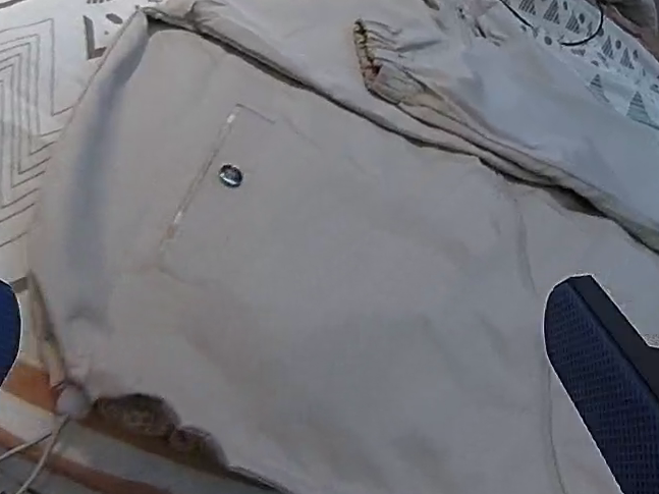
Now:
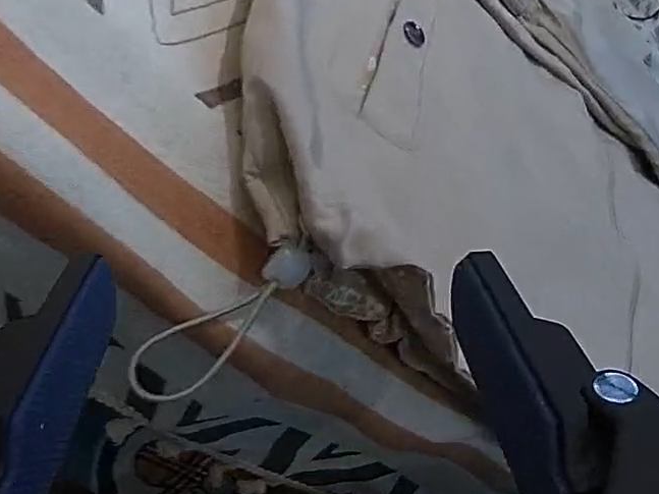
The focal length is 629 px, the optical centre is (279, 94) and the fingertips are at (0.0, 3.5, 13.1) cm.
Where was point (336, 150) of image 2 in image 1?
[124, 306]
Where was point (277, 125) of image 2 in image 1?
[43, 307]
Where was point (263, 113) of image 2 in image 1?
[38, 298]
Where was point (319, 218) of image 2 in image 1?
[73, 368]
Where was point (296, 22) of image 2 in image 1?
[69, 218]
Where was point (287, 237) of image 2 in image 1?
[63, 382]
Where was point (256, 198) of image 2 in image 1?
[45, 355]
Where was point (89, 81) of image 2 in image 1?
out of view
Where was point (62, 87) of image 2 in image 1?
out of view
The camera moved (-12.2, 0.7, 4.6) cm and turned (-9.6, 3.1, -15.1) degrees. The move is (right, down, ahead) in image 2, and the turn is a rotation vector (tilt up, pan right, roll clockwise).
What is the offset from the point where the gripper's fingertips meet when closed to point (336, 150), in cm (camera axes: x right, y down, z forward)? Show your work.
Same point in image 1: (124, 306)
Lens distortion: large, but it has little effect on this depth
Corrected for the turn = (124, 306) rotated by (9.6, -3.1, 15.1) degrees = (58, 147)
Parallax in x = 58 - 336 = -278 px
Pixels from centre = 58 - 279 = -221 px
Depth = (focal length * move right - pixels from centre * move ahead) / parallax = (629 * (-12.2) - (-221) * 4.6) / (-278) = (-7673.8 - (-1016.6)) / (-278) = -6657.2 / (-278) = 23.9 cm
Right of the camera = (x - centre x) * depth / focal length = (336 - 279) * 23.9 / 629 = 2.2 cm
Down from the camera = (y - centre y) * depth / focal length = (150 - 94) * 23.9 / 629 = 2.1 cm
From the fingertips = (right, down, depth) - fingertips = (2.2, 2.1, 23.9) - (0.0, 3.5, 13.1) = (2.2, -1.4, 10.8) cm
Between the fingers? no
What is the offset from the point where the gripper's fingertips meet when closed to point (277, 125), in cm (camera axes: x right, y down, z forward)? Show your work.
Same point in image 1: (43, 307)
Lens distortion: too large to triangulate
Depth by eye: about 19.8 cm
Right of the camera = (x - centre x) * depth / focal length = (277 - 279) * 19.8 / 629 = -0.1 cm
Down from the camera = (y - centre y) * depth / focal length = (125 - 94) * 19.8 / 629 = 1.0 cm
From the fingertips = (right, down, depth) - fingertips = (-0.1, 1.0, 19.8) - (0.0, 3.5, 13.1) = (-0.1, -2.5, 6.7) cm
Between the fingers? no
